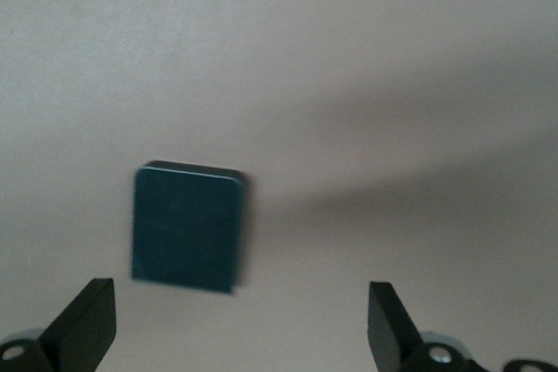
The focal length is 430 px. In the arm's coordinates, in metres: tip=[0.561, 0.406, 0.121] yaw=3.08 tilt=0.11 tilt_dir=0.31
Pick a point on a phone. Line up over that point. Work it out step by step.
Phone: pixel (188, 226)
Going straight down, the gripper lands at: (274, 195)
Gap right in the picture: about -0.055 m
Gap up in the picture: about -0.016 m
Picture right, in the arm's axes = (cos(yaw), sin(yaw)) = (cos(3.08), sin(3.08)) = (-0.998, 0.062)
Picture up, in the arm's axes = (-sin(yaw), cos(yaw)) = (-0.062, -0.998)
Move = gap right * picture right + gap up * picture up = -0.055 * (-0.998, 0.062) + (-0.016) * (-0.062, -0.998) = (0.056, 0.013) m
New position = tip + move = (0.561, 0.406) + (0.056, 0.013) = (0.617, 0.419) m
Length of the move = sqrt(0.056^2 + 0.013^2) = 0.057 m
Lined up before the move (within 0.02 m)? 0.057 >= 0.02, so no
